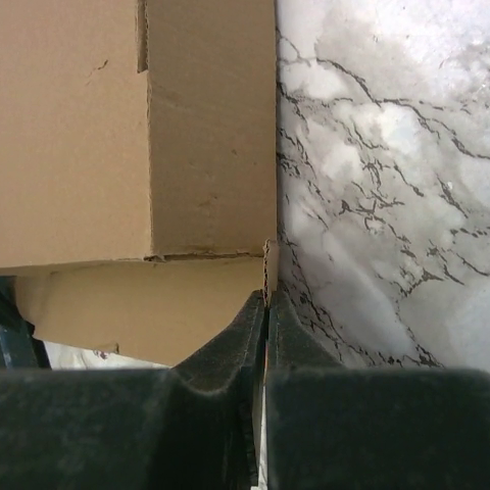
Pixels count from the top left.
Prompt: Ignoring left-right and up-down, how far ahead of the fingers along the tool axis is the cardboard @ (117, 119) (centimetres)?
Response: approx. 4.0 cm

Prompt: If I wanted my jaws lined up with the cardboard @ (117, 119), how far would I slide sideways (centimetres)?
Response: left by 5.2 cm

